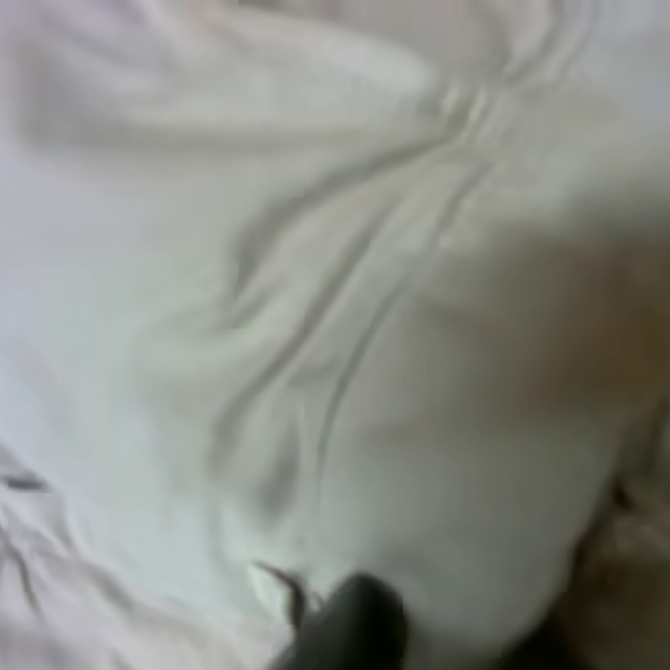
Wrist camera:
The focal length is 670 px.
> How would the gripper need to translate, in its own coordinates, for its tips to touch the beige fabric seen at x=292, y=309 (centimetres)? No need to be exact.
Left by 3 cm, up by 1 cm, forward by 9 cm
